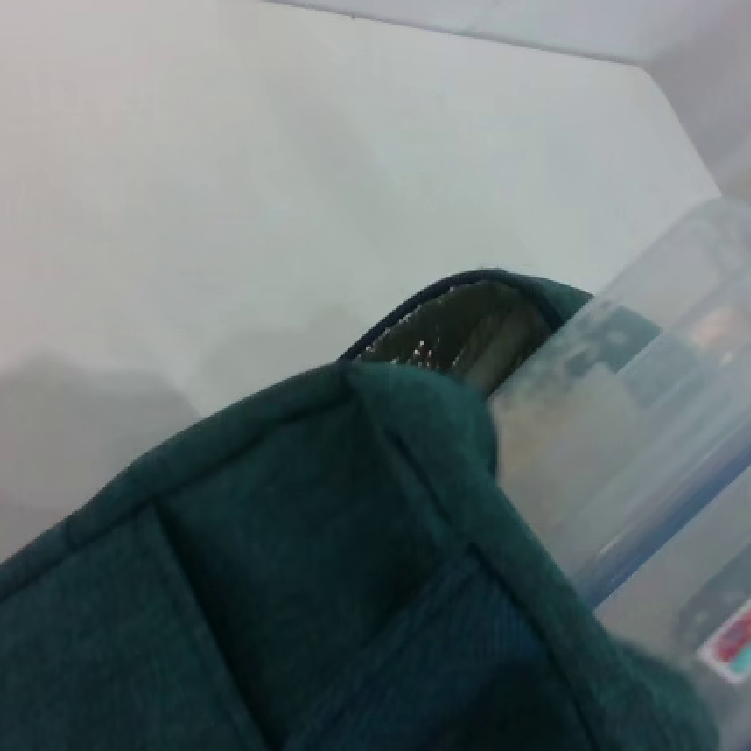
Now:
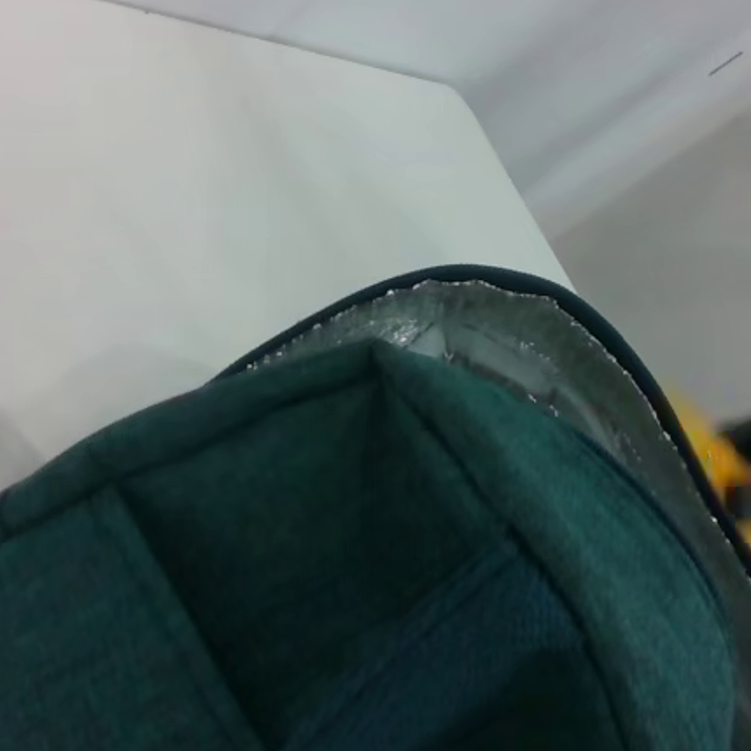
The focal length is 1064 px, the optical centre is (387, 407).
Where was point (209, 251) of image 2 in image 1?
[409, 245]
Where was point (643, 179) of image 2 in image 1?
out of view
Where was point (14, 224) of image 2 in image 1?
[240, 228]
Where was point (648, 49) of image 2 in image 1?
out of view
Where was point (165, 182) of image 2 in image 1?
[369, 181]
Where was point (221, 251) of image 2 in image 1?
[420, 245]
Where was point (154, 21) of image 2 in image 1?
[357, 25]
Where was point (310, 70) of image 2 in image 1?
[501, 61]
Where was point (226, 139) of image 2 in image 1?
[423, 135]
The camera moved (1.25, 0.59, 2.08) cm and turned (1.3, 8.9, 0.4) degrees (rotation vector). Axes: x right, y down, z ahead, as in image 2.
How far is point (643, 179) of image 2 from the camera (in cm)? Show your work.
Same point in image 1: out of view, so can't triangulate
Depth by eye ≈ 154.0 cm
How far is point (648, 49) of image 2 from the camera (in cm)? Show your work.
Same point in image 1: out of view, so can't triangulate
Depth by eye ≈ 100.8 cm
